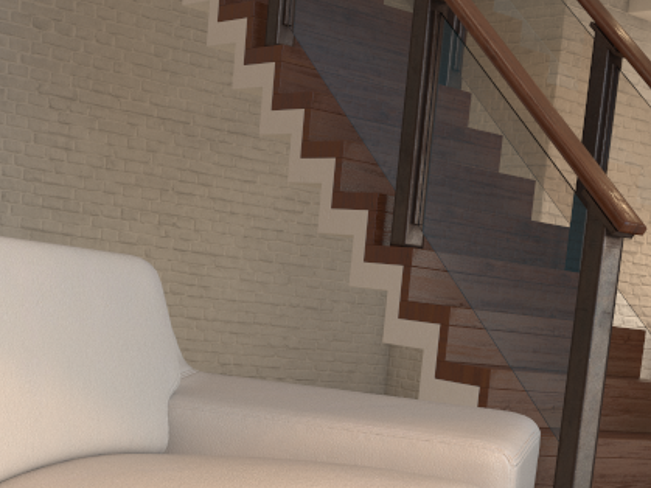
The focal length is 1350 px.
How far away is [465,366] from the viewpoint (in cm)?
467

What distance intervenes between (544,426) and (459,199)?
843mm

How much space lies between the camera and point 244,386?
2931mm

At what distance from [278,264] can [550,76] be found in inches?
171

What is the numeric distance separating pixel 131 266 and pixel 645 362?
7.69 m

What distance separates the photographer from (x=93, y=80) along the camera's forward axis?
9201 millimetres

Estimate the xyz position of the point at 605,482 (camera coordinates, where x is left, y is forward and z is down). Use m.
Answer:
(-0.95, 4.53, 0.79)

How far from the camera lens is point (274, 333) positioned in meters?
9.95

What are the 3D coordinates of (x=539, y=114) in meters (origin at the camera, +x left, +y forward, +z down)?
(-0.69, 4.50, -0.41)

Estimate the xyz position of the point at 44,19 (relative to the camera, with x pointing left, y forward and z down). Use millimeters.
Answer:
(1661, 9024, -1289)

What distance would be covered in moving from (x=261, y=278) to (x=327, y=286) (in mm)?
551

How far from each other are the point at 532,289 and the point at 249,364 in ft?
18.1

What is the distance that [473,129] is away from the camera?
4853 mm

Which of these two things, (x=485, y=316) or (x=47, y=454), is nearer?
(x=47, y=454)

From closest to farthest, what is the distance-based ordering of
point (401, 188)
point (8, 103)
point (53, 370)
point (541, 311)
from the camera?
point (53, 370) → point (541, 311) → point (401, 188) → point (8, 103)

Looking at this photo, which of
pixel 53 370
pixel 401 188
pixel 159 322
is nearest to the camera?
pixel 53 370

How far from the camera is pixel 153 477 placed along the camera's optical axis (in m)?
2.10

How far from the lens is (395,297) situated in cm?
505

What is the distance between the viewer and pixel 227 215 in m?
9.73

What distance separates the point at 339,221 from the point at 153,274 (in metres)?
2.61

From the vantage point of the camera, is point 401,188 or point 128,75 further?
point 128,75

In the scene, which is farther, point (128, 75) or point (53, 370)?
point (128, 75)

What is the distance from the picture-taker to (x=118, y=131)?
30.5ft
